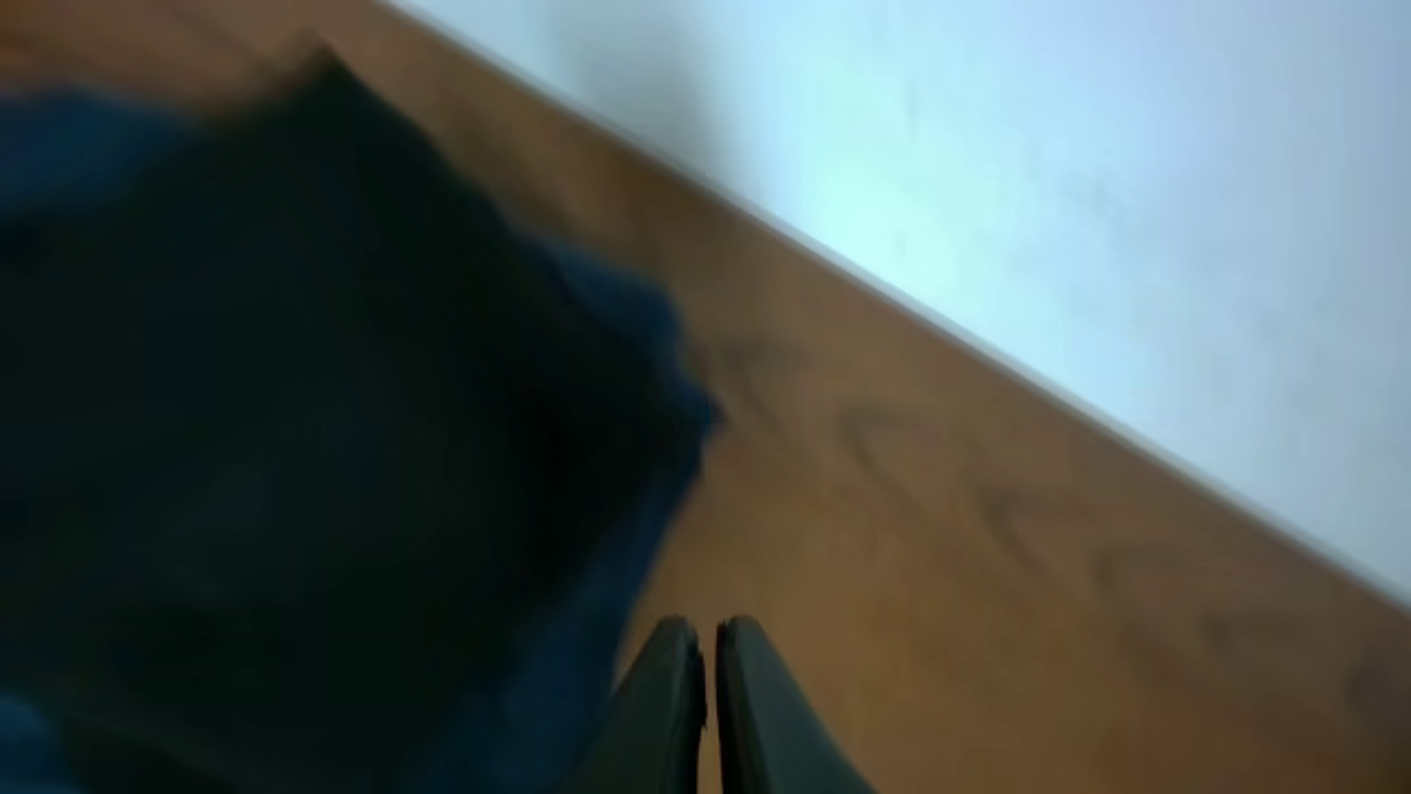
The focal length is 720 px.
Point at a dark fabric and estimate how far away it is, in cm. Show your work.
Location: (340, 440)
Edge pixels: (126, 195), (467, 722)
Size in the image = sqrt((467 - 126)**2 + (722 - 195)**2) = 628 px
Physical size ~ 20.2 cm
Depth = focal length * physical size / size in the image = 720 * 20.2 / 628 = 23.2 cm
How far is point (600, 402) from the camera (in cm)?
26.6
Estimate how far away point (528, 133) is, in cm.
43.7
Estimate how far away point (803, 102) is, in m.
0.375
